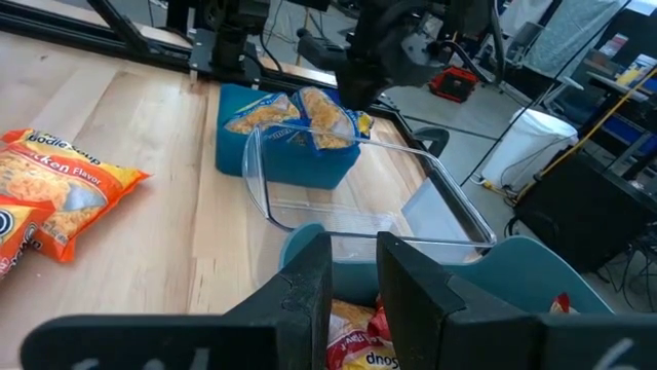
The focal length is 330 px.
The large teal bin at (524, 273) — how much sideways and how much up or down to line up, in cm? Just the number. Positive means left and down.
[-17.8, 13.3]

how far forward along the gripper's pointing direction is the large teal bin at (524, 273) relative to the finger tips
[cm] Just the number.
17.2

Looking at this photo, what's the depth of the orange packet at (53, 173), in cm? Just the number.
27.5

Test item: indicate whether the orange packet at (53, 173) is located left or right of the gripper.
left

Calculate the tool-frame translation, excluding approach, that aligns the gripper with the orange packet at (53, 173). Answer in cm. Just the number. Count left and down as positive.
[23.9, 3.0]

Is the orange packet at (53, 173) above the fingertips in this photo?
yes

